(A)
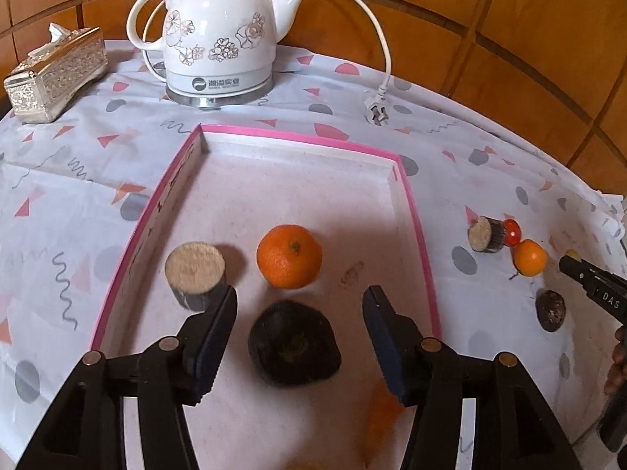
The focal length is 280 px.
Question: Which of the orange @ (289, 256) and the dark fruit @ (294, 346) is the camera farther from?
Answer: The more distant is the orange.

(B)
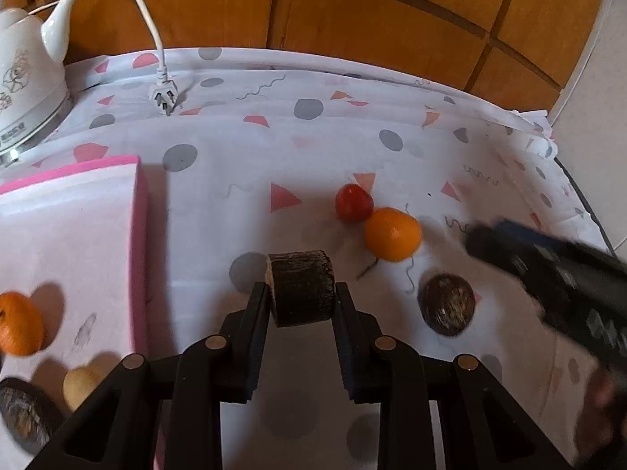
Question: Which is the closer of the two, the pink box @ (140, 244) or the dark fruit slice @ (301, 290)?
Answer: the dark fruit slice

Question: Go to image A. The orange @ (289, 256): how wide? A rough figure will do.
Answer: The orange @ (289, 256): about 4 cm.

